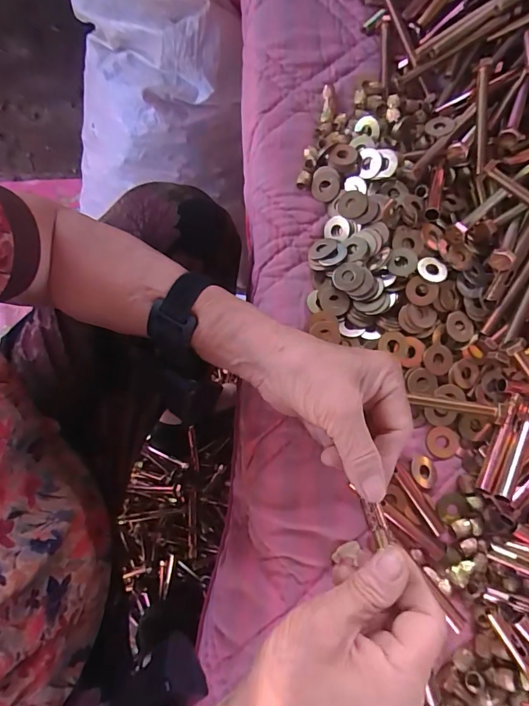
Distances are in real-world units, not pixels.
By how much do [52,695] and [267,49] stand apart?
1.912ft

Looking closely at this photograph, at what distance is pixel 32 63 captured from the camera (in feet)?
3.661

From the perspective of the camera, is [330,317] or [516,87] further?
[516,87]

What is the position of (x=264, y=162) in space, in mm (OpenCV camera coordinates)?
(0, -173, 370)

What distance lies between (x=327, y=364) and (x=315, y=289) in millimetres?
114

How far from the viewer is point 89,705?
38.7 centimetres

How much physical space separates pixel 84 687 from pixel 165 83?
726mm

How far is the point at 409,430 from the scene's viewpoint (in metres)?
0.252

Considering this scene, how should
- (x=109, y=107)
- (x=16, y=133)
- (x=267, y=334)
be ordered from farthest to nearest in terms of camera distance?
(x=16, y=133) > (x=109, y=107) > (x=267, y=334)

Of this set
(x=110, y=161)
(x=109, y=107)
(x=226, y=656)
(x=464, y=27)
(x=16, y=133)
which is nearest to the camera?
(x=226, y=656)

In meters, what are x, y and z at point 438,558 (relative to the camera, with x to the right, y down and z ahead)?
(0.129, 0.152, 0.301)

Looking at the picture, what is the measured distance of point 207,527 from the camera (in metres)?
0.652

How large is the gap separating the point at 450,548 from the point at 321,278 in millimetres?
232

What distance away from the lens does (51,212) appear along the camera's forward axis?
30.0 cm

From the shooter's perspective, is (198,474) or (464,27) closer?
(464,27)

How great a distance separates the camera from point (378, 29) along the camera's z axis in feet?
1.312

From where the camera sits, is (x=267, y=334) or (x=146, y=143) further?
(x=146, y=143)

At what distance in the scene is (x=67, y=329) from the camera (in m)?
0.369

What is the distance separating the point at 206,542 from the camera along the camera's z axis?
2.130 feet

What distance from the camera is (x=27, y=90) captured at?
1105 mm

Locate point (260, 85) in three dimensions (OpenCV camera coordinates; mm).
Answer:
(-4, -254, 386)

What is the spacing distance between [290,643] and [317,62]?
1.512 ft

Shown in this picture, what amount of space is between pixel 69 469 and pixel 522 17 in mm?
567
